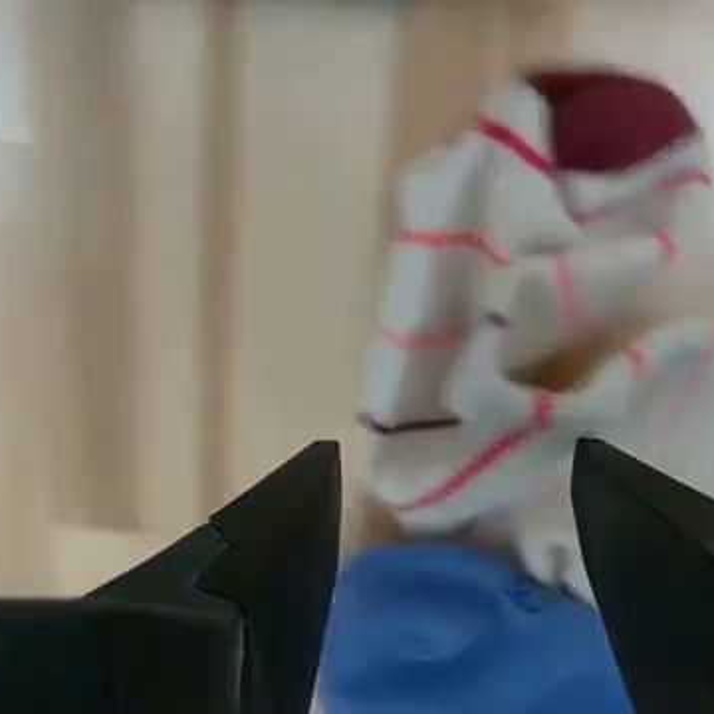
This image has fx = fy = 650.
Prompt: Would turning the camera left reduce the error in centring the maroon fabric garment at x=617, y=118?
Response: No.

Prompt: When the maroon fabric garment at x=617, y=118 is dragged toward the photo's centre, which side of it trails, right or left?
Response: Right.

